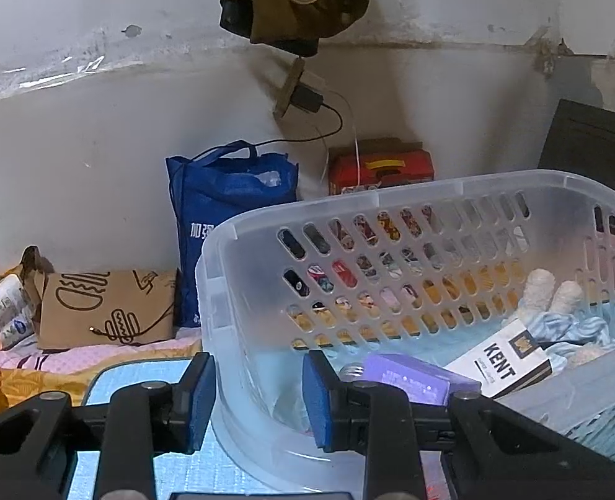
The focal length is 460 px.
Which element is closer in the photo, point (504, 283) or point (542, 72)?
point (504, 283)

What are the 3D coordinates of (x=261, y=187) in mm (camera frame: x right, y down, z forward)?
(-88, -121, 891)

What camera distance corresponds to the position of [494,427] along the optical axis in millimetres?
83

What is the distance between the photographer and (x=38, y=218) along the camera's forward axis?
88.6 cm

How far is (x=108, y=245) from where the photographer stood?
0.965 metres

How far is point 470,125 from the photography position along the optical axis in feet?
3.804

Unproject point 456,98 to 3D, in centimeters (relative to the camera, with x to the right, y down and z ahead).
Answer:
(39.6, -39.2, 111.8)

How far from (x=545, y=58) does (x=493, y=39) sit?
219 mm

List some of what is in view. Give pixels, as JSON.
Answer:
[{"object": "white KENT carton", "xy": [501, 357]}, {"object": "purple box", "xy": [408, 372]}, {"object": "blue bag", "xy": [228, 205]}]

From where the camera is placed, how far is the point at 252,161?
0.959 m

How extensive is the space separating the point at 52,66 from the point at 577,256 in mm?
949

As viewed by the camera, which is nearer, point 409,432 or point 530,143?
point 409,432

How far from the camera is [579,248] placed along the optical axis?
0.284 meters

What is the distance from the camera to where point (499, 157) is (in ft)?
4.032

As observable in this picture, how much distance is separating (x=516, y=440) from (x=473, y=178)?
0.777 ft

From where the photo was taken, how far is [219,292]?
20.1 centimetres

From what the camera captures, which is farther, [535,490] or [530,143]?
[530,143]

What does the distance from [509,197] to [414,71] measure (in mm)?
870
